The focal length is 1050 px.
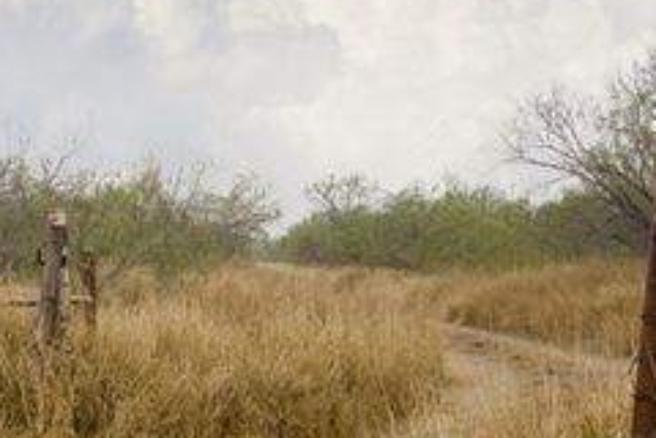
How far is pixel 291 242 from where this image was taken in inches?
2254

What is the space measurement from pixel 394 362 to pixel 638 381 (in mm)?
6561

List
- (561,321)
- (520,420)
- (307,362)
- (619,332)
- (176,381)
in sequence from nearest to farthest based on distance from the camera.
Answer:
(520,420), (176,381), (307,362), (619,332), (561,321)

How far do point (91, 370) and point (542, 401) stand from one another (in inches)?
137

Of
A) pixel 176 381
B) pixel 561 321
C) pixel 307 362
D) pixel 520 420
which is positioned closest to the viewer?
pixel 520 420

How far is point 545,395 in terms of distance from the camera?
18.6 ft

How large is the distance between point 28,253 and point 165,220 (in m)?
3.57

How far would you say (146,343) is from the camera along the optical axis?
8.30 meters

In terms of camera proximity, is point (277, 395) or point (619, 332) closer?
point (277, 395)

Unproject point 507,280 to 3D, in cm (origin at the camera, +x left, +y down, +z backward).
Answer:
(-363, 130, -2190)

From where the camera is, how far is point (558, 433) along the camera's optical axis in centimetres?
530

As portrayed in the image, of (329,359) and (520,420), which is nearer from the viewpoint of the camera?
(520,420)

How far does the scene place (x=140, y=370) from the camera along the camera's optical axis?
7801 mm

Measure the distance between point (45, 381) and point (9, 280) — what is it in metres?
13.3

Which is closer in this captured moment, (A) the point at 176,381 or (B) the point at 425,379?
(A) the point at 176,381

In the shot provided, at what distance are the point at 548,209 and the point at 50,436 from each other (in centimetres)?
2954

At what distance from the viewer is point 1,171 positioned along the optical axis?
21.7m

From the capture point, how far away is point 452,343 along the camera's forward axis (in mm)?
17285

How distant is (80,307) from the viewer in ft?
30.2

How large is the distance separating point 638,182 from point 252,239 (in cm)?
1103

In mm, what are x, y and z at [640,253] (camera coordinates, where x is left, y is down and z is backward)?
(-6256, 744, -21879)

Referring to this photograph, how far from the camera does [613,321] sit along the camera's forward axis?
14.5 metres

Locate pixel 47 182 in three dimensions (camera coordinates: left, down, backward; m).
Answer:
(5.79, -0.77, -21.36)
